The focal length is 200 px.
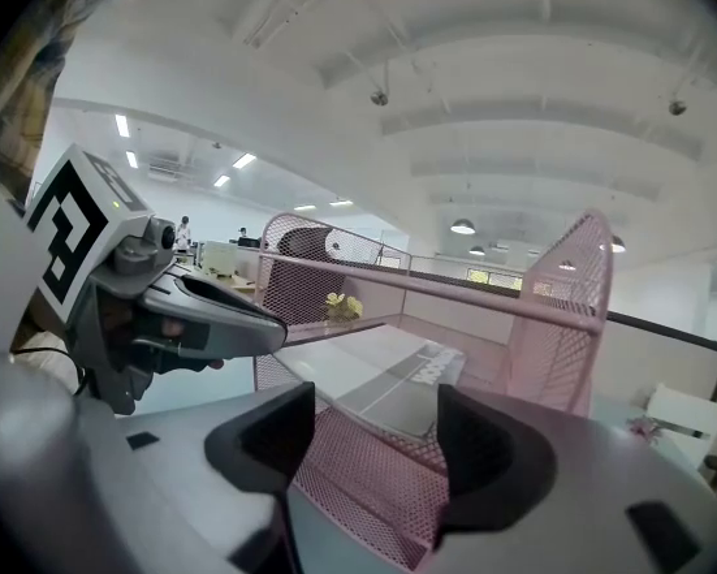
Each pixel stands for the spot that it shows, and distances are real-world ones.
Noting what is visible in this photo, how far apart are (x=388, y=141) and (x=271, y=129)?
224.2cm

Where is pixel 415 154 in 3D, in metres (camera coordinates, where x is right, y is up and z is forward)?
(1.087, 2.651, 3.369)

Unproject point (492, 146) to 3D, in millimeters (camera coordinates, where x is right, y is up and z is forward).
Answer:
(2230, 2440, 2484)

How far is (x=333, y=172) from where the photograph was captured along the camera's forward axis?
283.4 cm

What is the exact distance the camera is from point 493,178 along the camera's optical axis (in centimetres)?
312.1

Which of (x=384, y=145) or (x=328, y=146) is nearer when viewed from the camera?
(x=328, y=146)

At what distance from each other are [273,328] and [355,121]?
12.123 ft

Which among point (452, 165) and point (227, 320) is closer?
point (227, 320)

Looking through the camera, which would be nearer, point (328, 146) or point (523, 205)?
point (328, 146)

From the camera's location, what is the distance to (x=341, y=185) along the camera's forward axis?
3.02 metres

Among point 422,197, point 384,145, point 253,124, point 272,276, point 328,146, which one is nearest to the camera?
point 272,276

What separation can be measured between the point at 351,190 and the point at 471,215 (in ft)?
10.82

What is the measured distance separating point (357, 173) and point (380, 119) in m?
1.08

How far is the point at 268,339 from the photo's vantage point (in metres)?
0.14

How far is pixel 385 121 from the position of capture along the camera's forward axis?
2.82m

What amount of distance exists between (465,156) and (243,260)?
12.875ft

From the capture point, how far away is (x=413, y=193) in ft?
13.97

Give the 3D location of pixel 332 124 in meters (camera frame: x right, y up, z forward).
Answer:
(-0.433, 2.409, 2.443)

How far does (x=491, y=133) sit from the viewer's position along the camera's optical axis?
2262 millimetres

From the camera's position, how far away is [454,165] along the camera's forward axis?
128.93 inches

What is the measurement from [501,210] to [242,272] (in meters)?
5.18

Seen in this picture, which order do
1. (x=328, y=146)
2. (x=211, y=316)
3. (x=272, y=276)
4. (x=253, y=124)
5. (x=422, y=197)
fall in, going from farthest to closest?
(x=422, y=197) > (x=328, y=146) > (x=253, y=124) > (x=272, y=276) > (x=211, y=316)

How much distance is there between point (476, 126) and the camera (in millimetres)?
2277
